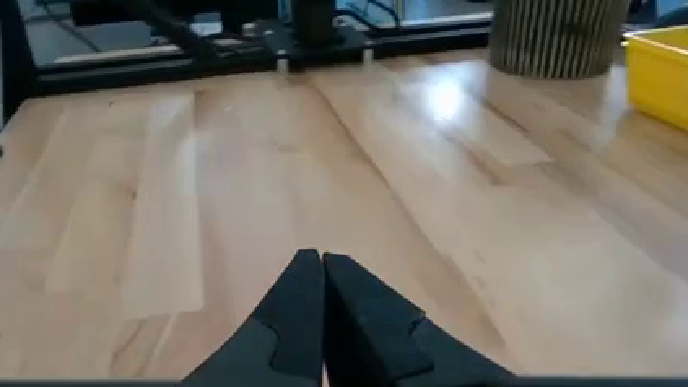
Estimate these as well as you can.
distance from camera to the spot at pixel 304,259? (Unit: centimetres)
10.2 centimetres

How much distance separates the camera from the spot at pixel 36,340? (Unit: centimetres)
25.3 centimetres

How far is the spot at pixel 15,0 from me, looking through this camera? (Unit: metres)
0.525 metres

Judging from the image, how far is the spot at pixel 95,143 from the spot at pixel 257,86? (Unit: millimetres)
193 millimetres

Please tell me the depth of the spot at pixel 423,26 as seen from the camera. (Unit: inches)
27.9 inches

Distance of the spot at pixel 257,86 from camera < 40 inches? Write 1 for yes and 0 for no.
1

